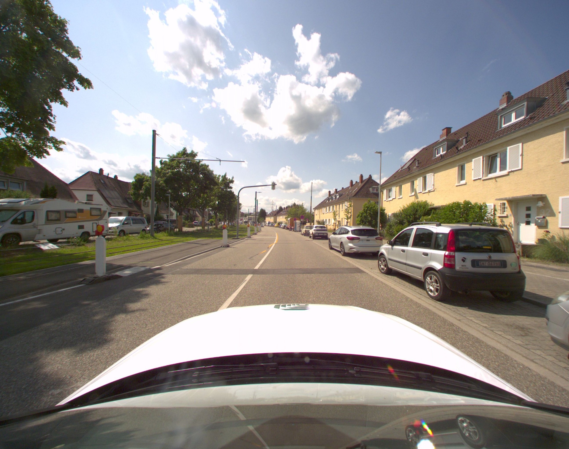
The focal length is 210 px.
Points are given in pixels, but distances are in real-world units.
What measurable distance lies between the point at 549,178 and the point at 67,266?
20152 millimetres

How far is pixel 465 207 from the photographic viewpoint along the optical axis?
468 inches

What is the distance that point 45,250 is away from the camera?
1073 cm

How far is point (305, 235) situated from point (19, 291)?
2529cm

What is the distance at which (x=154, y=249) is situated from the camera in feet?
41.3

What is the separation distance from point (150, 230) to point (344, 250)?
18151 mm

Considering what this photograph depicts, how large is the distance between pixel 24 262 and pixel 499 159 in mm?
24585

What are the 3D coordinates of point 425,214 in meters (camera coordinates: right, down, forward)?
(10.70, -0.64, 16.63)

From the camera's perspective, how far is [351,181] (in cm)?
4644

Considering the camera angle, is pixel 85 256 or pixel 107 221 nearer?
pixel 85 256

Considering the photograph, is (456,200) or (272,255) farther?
(456,200)

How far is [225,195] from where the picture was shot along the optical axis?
47.5 metres

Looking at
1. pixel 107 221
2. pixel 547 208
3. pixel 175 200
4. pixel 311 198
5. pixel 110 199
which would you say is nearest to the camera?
pixel 547 208

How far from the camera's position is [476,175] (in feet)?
43.7

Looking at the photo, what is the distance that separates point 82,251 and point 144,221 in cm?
1218

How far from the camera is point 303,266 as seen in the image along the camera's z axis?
7.83 meters

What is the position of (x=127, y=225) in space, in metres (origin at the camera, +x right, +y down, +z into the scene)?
(-15.05, 0.23, 19.87)

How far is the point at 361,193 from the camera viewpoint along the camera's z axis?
1460 inches

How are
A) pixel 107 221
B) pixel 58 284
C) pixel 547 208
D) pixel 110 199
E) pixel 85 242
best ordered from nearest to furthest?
1. pixel 58 284
2. pixel 547 208
3. pixel 85 242
4. pixel 107 221
5. pixel 110 199

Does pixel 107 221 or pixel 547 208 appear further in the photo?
pixel 107 221

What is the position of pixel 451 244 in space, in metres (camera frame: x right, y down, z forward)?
(3.16, 0.42, 4.13)

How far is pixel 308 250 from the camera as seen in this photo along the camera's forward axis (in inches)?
481

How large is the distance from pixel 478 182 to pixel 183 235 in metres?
27.0
